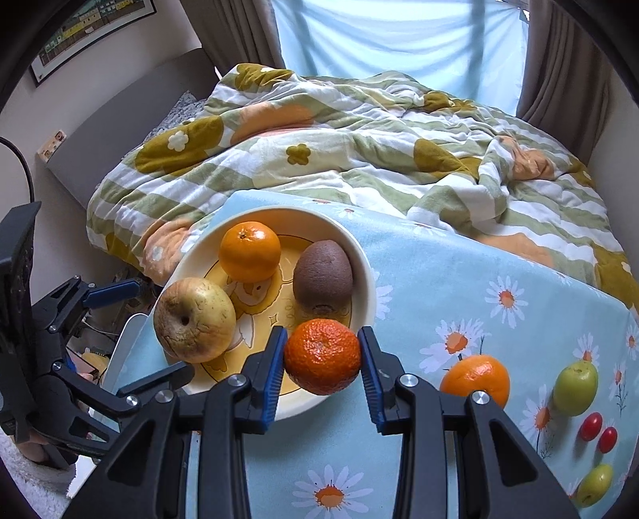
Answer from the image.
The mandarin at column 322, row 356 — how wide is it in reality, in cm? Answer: 3.6 centimetres
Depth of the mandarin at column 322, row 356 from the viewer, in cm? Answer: 9.9 centimetres
